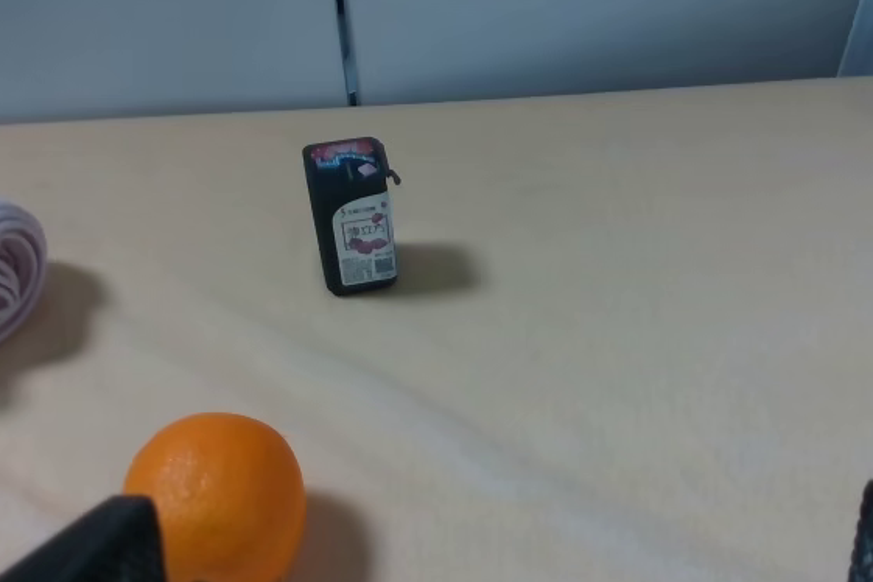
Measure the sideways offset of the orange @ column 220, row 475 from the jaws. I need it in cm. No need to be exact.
10 centimeters left, more or less.
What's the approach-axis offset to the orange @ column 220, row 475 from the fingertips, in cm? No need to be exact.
22 centimeters.
